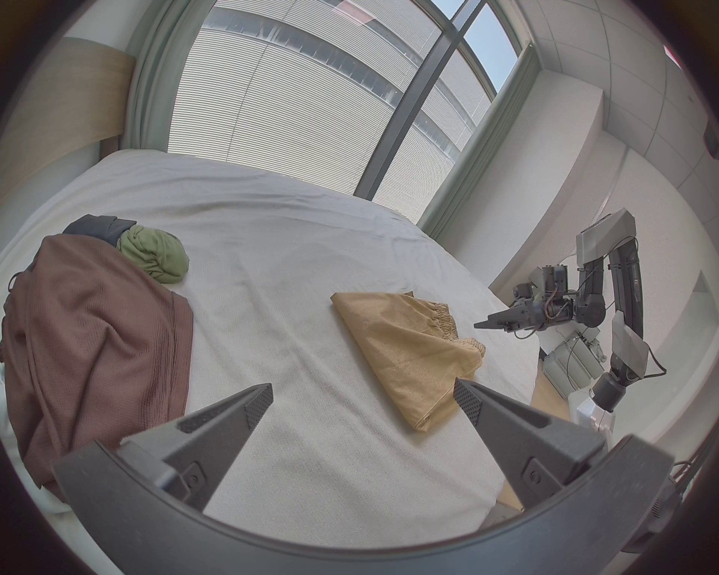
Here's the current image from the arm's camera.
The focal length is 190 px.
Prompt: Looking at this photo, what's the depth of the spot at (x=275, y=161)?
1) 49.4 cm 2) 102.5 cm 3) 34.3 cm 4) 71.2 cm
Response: 2

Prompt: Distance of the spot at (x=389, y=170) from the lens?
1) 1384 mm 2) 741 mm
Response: 1

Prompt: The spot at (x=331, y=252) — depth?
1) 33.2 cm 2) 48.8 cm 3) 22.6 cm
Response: 2

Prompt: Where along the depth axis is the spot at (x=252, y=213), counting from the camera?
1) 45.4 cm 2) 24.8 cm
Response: 1

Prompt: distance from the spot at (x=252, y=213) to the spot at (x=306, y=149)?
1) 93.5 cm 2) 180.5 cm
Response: 1

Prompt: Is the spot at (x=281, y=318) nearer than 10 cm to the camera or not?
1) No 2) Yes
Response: 1

